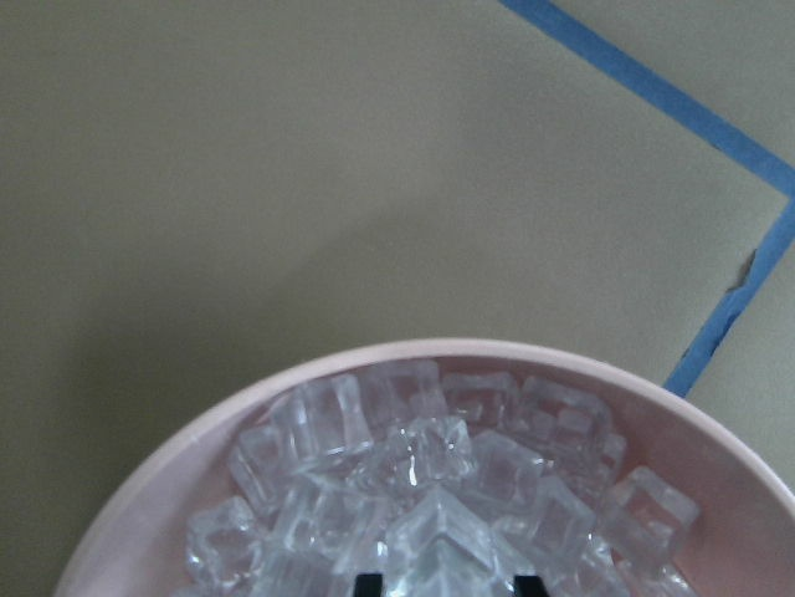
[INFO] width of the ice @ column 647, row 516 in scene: 3 centimetres
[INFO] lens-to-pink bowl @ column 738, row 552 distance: 16 centimetres
